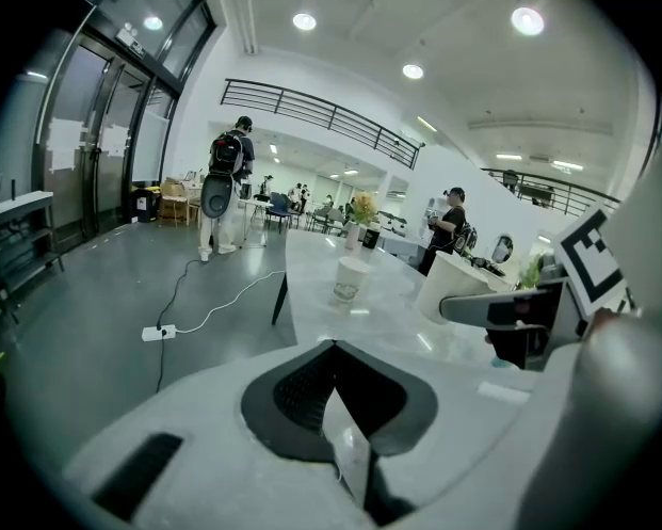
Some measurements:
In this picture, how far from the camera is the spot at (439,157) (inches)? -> I'd say 138.7in.
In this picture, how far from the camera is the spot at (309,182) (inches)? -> I'd say 208.5in.
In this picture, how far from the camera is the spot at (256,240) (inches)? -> I'd say 103.8in.
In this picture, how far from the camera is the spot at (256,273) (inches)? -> I'd say 67.8in.
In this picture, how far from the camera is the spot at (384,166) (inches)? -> I'd say 174.2in.
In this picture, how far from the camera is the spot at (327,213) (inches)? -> I'd say 133.0in.
